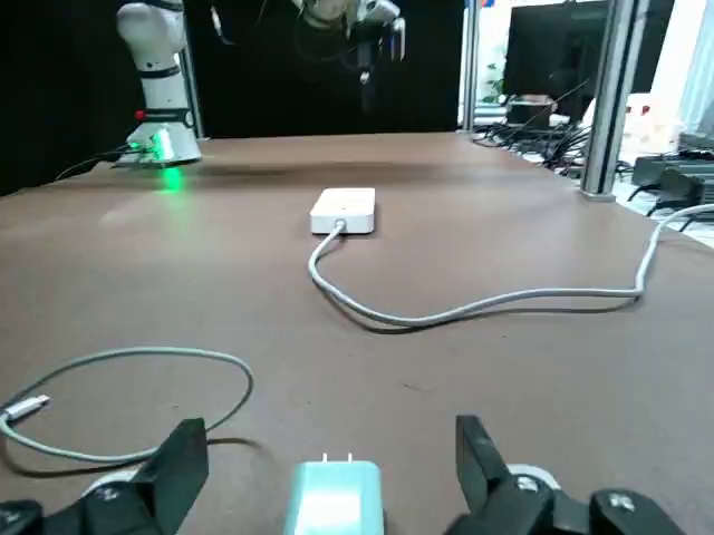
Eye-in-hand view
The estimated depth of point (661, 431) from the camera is 24.8 cm.
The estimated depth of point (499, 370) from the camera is 30.7 cm.
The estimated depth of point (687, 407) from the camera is 26.5 cm.
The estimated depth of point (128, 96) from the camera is 130.6 cm.
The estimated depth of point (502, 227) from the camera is 60.8 cm.
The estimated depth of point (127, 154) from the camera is 118.2 cm.
